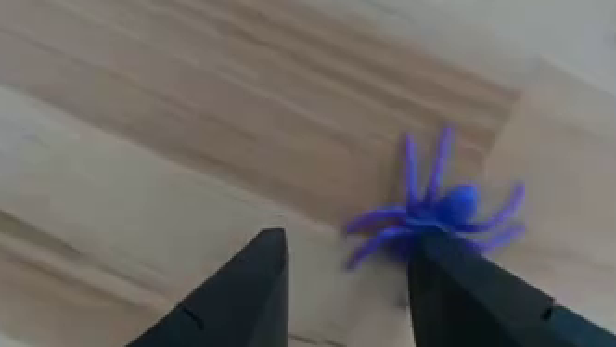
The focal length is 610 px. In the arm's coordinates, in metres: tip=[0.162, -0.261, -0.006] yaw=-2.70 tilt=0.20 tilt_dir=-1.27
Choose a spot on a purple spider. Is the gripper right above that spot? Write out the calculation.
Purple spider: at (433, 214)
Where the gripper would land: (353, 243)
Offset right in the picture ≈ 0.016 m
Offset up in the picture ≈ 0.006 m
Picture right, in the arm's axes = (cos(yaw), sin(yaw)) = (cos(-2.70), sin(-2.70)) = (-0.904, -0.427)
Picture up, in the arm's axes = (-sin(yaw), cos(yaw)) = (0.427, -0.904)
Move = offset right × picture right + offset up × picture up = 0.016 × (-0.904, -0.427) + 0.006 × (0.427, -0.904) = (-0.012, -0.012) m
New position = tip + move = (0.162, -0.261) + (-0.012, -0.012) = (0.150, -0.273) m
Length of the move = √((-0.012)² + (-0.012)²) = 0.017 m
Lined up (within 0.02 m)? 0.017 < 0.02, so yes
